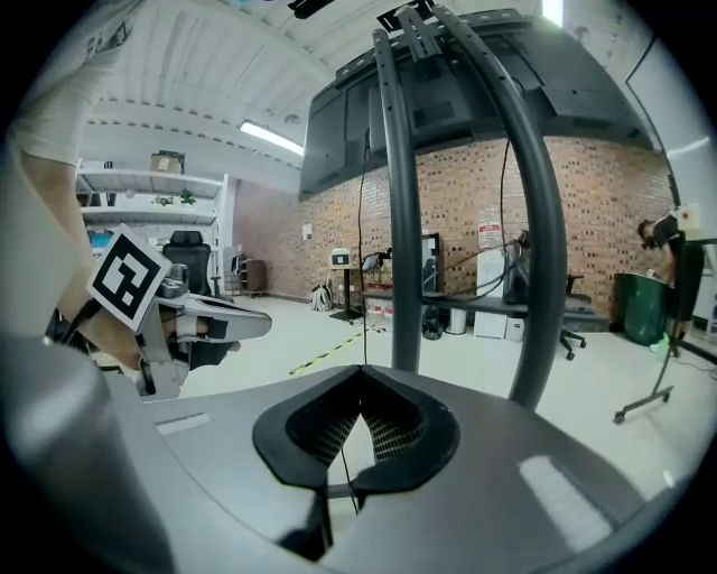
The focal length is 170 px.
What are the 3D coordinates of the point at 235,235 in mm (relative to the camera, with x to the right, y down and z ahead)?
(-5153, -1954, 5912)

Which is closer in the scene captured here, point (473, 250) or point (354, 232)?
point (473, 250)

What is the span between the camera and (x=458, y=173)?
1700 mm

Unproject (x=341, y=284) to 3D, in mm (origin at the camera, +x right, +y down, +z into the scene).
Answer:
(-340, 15, 2898)

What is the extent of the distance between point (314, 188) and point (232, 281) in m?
6.003

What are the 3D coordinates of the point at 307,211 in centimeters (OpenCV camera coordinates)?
(-112.0, -151.5, 331.0)

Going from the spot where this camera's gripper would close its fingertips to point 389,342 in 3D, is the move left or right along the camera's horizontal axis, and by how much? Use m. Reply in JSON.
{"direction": "right", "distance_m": 0.273}

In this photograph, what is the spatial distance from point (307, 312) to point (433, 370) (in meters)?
2.236

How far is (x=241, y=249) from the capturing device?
5.738m

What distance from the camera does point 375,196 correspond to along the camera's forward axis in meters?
2.394

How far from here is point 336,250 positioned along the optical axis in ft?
7.444

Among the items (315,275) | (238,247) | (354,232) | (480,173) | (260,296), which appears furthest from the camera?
(238,247)

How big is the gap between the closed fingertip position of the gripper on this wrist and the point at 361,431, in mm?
739

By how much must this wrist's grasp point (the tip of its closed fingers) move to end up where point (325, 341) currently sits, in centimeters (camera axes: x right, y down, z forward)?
(-33.3, 50.5, 145.1)

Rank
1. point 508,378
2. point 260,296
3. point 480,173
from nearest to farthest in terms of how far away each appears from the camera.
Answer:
point 508,378, point 480,173, point 260,296

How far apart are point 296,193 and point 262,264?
2200mm

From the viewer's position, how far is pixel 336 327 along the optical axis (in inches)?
77.26

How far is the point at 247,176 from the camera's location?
2.484m

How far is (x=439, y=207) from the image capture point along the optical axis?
1897 millimetres

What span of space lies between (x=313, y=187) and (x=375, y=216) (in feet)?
6.544

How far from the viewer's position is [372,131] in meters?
0.379

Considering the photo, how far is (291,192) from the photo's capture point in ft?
11.142

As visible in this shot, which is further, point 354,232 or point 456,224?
point 354,232

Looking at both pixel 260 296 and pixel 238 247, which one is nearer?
pixel 260 296

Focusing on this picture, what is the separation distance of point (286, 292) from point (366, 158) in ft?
13.234

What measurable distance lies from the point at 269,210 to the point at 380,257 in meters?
4.014

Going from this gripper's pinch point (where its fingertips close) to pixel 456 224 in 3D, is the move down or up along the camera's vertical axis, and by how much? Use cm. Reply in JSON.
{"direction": "up", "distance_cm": 75.3}
